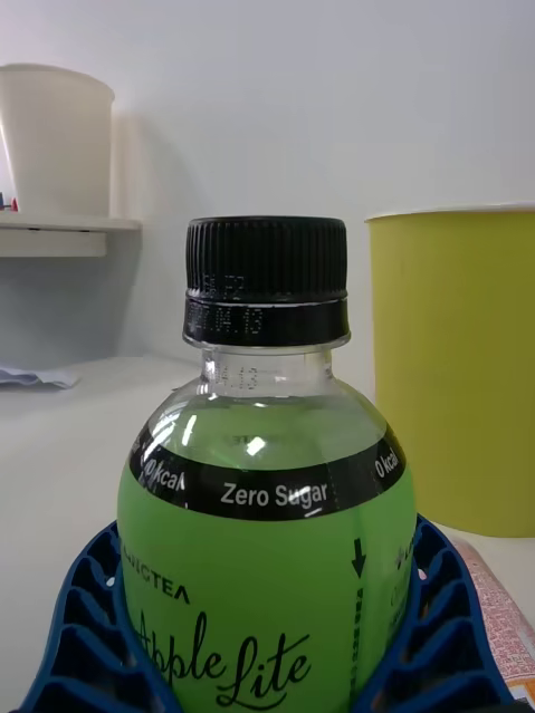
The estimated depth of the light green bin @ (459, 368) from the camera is 29.5 cm.
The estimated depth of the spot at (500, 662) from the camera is 16.5 cm.
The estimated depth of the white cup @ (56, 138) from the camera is 73.7 cm.
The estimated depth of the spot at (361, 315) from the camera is 56.7 cm.
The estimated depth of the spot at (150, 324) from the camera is 88.8 cm.
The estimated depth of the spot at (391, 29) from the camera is 46.2 cm.
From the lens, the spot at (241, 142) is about 64.4 cm away.
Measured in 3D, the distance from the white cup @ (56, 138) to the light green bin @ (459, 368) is 76.0 cm.
